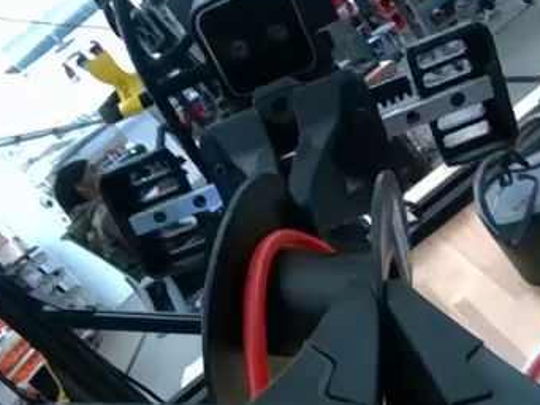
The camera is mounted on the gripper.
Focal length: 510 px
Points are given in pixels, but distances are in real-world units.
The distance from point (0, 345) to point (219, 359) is 413.5 cm.
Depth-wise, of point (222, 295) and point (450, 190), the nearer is point (222, 295).
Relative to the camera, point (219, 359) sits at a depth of 10.5 cm.
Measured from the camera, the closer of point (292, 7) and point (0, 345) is point (292, 7).
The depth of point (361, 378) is 6.4 cm.
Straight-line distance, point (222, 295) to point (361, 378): 5.2 cm.
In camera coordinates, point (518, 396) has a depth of 5.8 cm.
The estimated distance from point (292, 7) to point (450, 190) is 50.4 cm.
